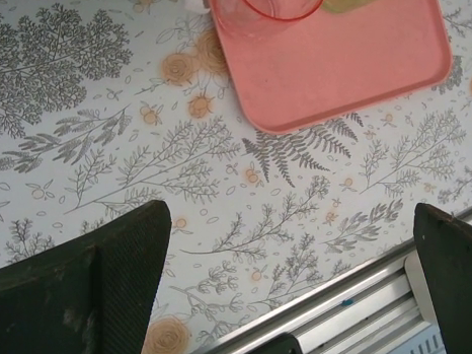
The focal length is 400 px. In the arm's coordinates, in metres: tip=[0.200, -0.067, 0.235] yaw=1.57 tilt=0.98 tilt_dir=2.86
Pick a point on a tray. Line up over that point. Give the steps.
Tray: pixel (334, 65)
Spot straight below the gripper: (199, 193)
Gap right in the image ≈ 0.140 m
Gap up in the image ≈ 0.132 m
Image right, in the arm's axes = (cos(yaw), sin(yaw)) = (cos(1.57), sin(1.57)) = (0.001, 1.000)
Image up, in the arm's axes = (-sin(yaw), cos(yaw)) = (-1.000, 0.001)
Move = gap right * image right + gap up * image up = 0.140 * (0.001, 1.000) + 0.132 * (-1.000, 0.001) = (-0.132, 0.140) m
Target = tip + move = (0.200, -0.067) + (-0.132, 0.140) = (0.068, 0.073) m
Distance to move = sqrt((-0.132)^2 + 0.140^2) = 0.192 m
Lined up before moving (within 0.02 m)? 0.192 >= 0.02, so no
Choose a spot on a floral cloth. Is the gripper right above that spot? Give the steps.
Floral cloth: pixel (102, 108)
Spot straight below the gripper: (199, 193)
Gap right in the image ≈ -0.083 m
Gap up in the image ≈ 0.073 m
Image right, in the arm's axes = (cos(yaw), sin(yaw)) = (cos(1.57), sin(1.57)) = (0.001, 1.000)
Image up, in the arm's axes = (-sin(yaw), cos(yaw)) = (-1.000, 0.001)
Move = gap right * image right + gap up * image up = -0.083 * (0.001, 1.000) + 0.073 * (-1.000, 0.001) = (-0.073, -0.083) m
Target = tip + move = (0.200, -0.067) + (-0.073, -0.083) = (0.127, -0.150) m
Distance to move = sqrt((-0.073)^2 + (-0.083)^2) = 0.111 m
Lined up (within 0.02 m)? 0.111 >= 0.02, so no
